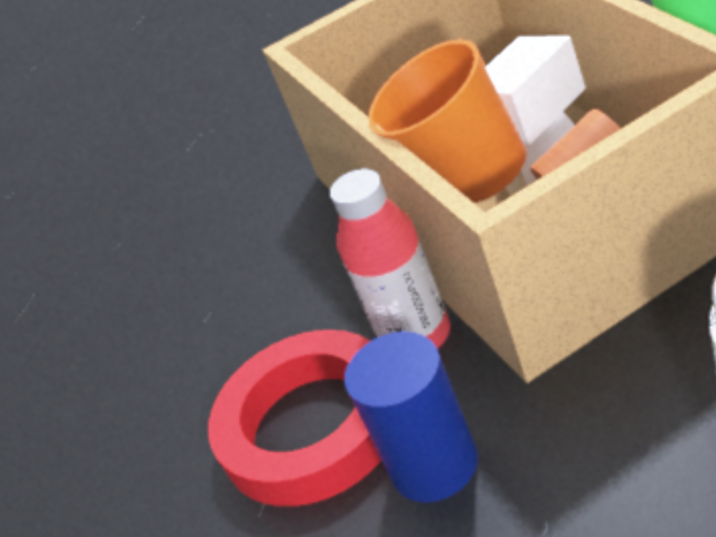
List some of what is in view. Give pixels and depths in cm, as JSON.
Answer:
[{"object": "block", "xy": [536, 82], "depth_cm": 71.0}]

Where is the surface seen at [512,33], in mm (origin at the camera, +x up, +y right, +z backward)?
(189, 124, -856)

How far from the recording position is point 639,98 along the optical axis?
726 mm

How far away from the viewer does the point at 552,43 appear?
731mm

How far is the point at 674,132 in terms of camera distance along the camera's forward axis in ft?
1.949

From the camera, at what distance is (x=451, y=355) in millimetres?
675

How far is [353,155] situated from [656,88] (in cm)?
20.5

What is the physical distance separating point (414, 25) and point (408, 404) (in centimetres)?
37.8

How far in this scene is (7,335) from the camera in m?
0.841

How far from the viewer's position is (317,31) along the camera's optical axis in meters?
0.791

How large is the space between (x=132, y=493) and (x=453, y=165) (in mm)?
280

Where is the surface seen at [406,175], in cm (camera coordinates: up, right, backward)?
(5.4, 2.9, -62.7)

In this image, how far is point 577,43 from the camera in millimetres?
766

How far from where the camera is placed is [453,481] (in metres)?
0.592
